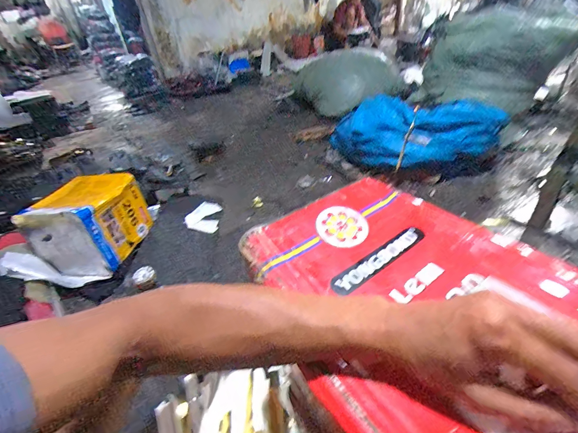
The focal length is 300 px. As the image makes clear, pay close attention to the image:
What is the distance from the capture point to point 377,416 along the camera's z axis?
0.757ft

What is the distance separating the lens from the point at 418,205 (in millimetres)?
407

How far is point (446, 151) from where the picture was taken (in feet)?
3.763

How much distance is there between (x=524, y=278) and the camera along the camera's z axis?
299mm

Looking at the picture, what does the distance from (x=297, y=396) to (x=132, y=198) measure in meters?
0.791

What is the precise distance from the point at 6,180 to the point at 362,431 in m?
2.079

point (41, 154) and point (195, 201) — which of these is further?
point (41, 154)

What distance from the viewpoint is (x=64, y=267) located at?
93.1cm

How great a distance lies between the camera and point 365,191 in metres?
0.441

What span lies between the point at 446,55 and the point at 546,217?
0.852 m

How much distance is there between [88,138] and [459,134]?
2249 millimetres

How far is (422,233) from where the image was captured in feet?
1.218

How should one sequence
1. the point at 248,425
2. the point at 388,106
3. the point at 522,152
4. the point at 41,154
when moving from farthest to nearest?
the point at 41,154
the point at 522,152
the point at 388,106
the point at 248,425

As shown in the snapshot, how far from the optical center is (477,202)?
3.913ft

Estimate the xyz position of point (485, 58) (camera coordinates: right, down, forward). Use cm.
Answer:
(83.9, -67.5, 129.9)

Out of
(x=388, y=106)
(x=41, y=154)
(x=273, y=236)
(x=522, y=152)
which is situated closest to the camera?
(x=273, y=236)

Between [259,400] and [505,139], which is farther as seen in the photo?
[505,139]

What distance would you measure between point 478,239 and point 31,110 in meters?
2.702

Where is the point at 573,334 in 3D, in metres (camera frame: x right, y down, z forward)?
(0.165, 0.069, 0.176)

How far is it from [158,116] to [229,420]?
2.050 metres

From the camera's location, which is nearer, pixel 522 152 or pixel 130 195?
pixel 130 195

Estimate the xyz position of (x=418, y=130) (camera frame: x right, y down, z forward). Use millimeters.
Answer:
(479, -318, 1124)

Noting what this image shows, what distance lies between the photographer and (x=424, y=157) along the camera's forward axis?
1.161 meters
